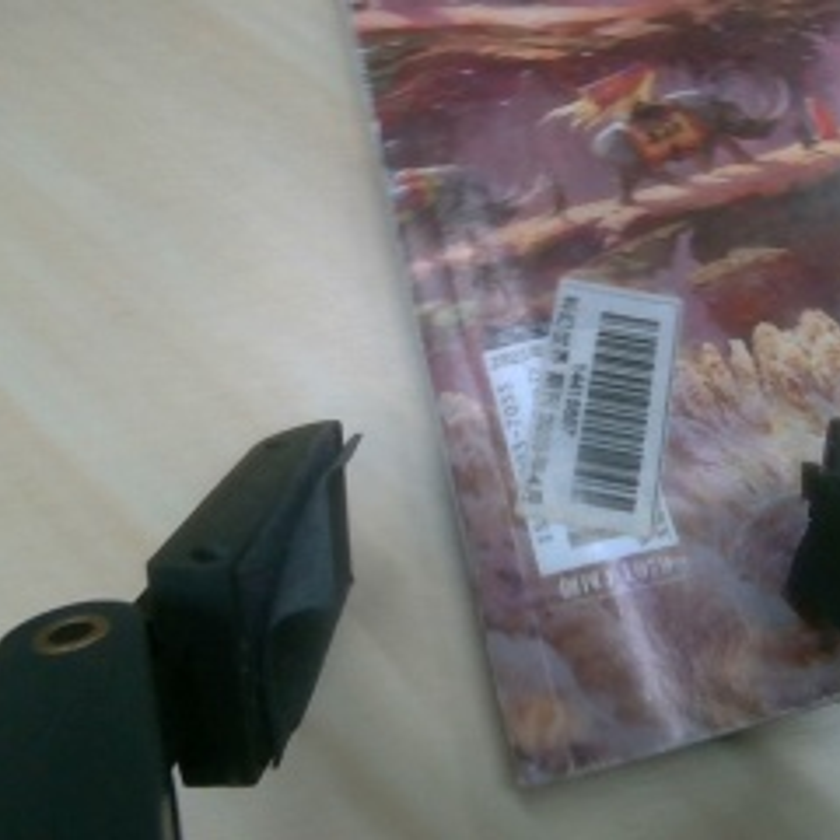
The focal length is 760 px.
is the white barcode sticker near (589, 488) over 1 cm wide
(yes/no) Yes
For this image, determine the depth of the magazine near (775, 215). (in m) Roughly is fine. Looks like 0.14 m.
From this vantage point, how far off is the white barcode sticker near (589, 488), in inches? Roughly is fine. Somewhere near 5 in.
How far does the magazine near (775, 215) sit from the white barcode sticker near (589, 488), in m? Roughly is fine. That's roughly 0.07 m.
